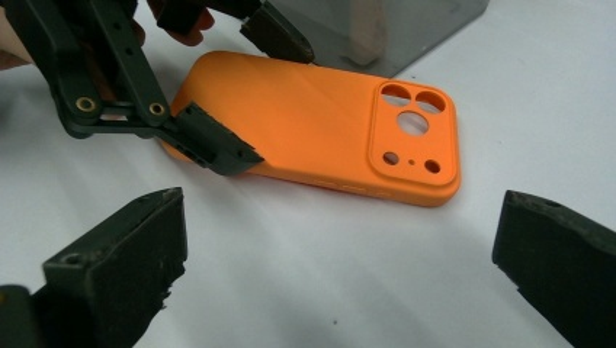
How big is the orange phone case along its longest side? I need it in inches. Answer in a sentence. The real-world length of the orange phone case comes to approximately 5.9 inches.
